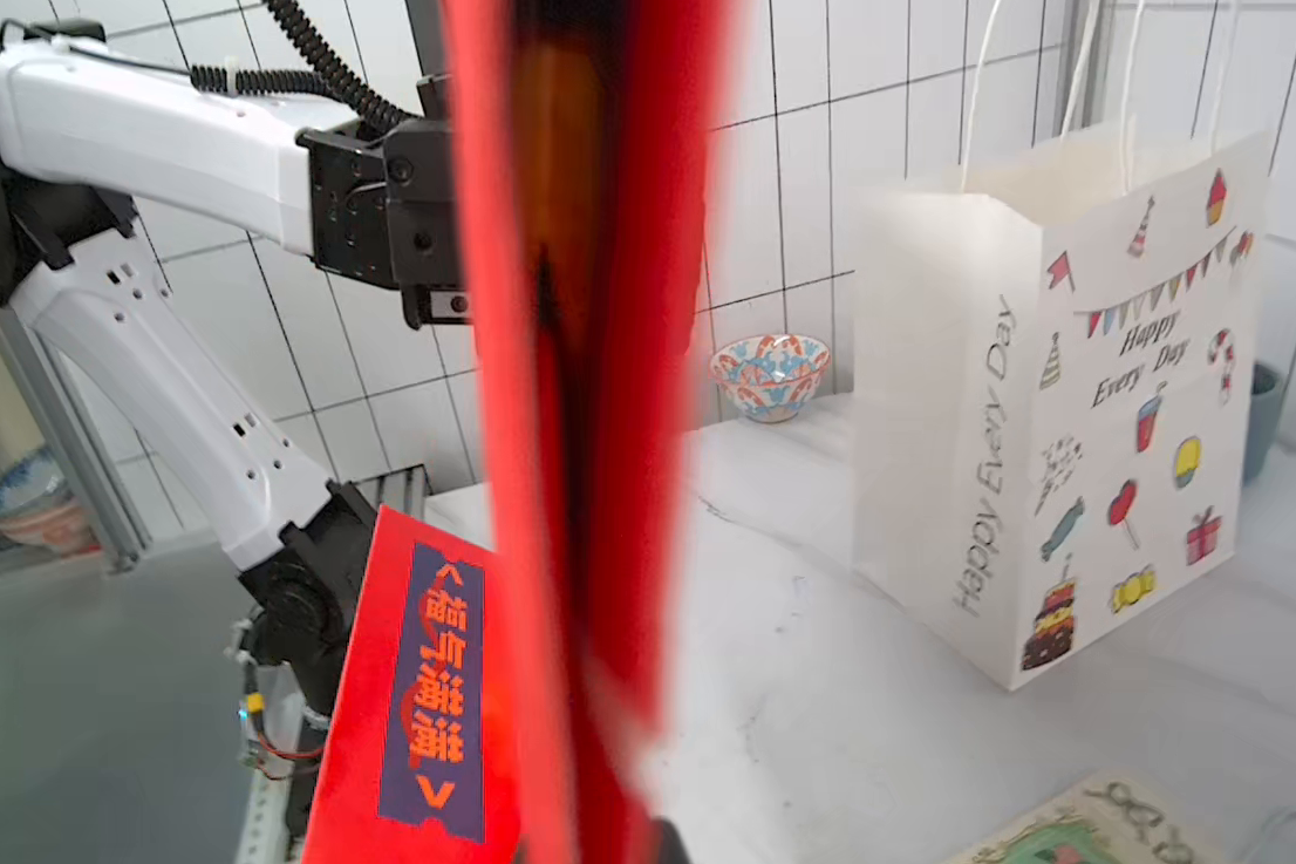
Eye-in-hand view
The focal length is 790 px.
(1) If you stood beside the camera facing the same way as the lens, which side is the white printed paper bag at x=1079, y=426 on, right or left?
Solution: right
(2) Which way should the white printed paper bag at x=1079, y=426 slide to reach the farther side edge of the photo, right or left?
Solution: left
